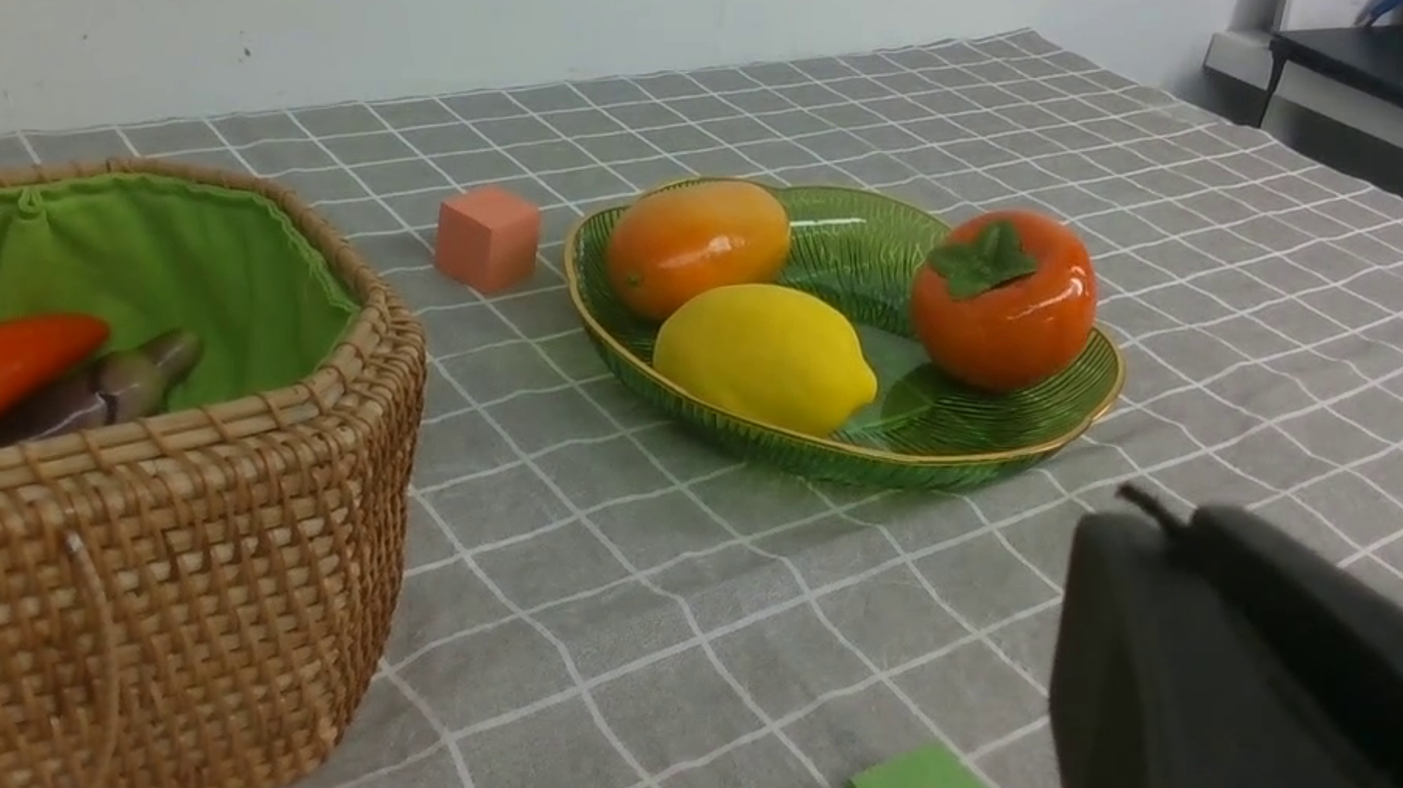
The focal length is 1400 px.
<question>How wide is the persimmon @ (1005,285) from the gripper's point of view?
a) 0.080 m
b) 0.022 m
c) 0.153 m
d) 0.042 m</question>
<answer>a</answer>
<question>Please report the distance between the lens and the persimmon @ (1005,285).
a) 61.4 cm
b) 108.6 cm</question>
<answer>a</answer>
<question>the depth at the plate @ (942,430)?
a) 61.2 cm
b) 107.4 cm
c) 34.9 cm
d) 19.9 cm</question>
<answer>a</answer>
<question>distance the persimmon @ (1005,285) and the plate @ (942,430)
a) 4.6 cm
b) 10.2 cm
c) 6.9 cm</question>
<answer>c</answer>
